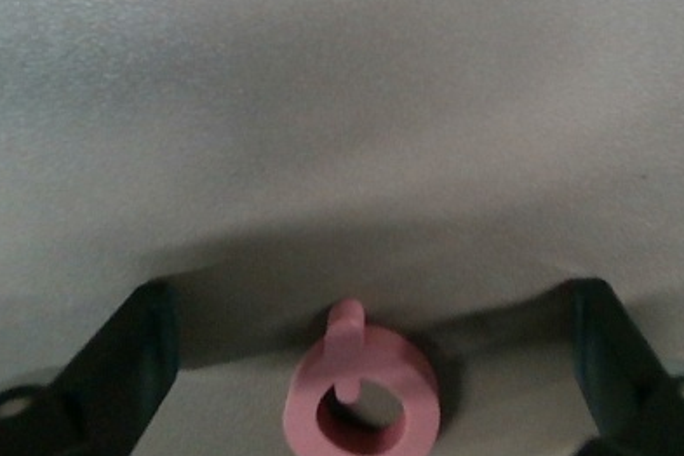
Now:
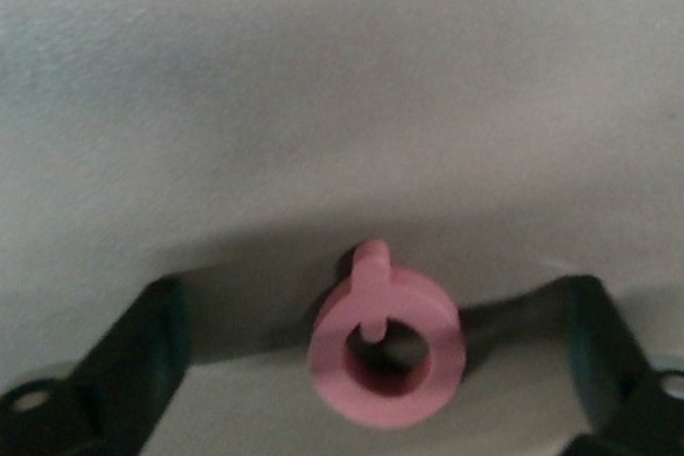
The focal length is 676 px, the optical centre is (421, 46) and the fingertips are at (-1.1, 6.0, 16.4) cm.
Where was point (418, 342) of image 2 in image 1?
[393, 401]
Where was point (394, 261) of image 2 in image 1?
[368, 321]
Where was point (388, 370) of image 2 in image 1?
[364, 428]
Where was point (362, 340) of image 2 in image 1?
[337, 400]
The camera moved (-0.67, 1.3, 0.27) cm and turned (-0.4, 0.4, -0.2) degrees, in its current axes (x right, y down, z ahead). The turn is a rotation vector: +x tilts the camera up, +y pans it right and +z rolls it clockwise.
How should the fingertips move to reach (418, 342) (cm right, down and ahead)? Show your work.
Match in image 1: (393, 401)
Lens distortion: small
Without the rotation = (393, 401) rotated by (0.4, -0.4, 0.2) degrees = (387, 395)
Parallax in y = 395 - 342 = 53 px
Pixels from centre = 395 - 46 = 349 px
Depth = (focal length * move down - pixels from centre * move ahead) / parallax = (676 * 1.3 - 349 * 0.27) / 53 = (878.8 - 94.23) / 53 = 784.57 / 53 = 14.8 cm
Right of the camera = (x - centre x) * depth / focal length = (418 - 421) * 14.8 / 676 = -0.1 cm
Down from the camera = (y - centre y) * depth / focal length = (342 - 46) * 14.8 / 676 = 6.5 cm
From the fingertips = (right, down, depth) - fingertips = (-0.1, 6.5, 14.8) - (-1.1, 6.0, 16.4) = (1.0, 0.5, -1.6) cm
Between the fingers? yes
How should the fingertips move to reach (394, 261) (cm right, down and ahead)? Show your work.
Match in image 1: (368, 321)
Lens distortion: small
Without the rotation = (368, 321) rotated by (0.4, -0.4, 0.2) degrees = (362, 315)
Parallax in y = 315 - 261 = 54 px
Pixels from centre = 315 - 46 = 269 px
Depth = (focal length * move down - pixels from centre * move ahead) / parallax = (676 * 1.3 - 269 * 0.27) / 54 = (878.8 - 72.63) / 54 = 806.17 / 54 = 14.9 cm
Right of the camera = (x - centre x) * depth / focal length = (394 - 421) * 14.9 / 676 = -0.6 cm
Down from the camera = (y - centre y) * depth / focal length = (261 - 46) * 14.9 / 676 = 4.7 cm
From the fingertips = (right, down, depth) - fingertips = (-0.6, 4.7, 14.9) - (-1.1, 6.0, 16.4) = (0.5, -1.3, -1.5) cm
Between the fingers? maybe
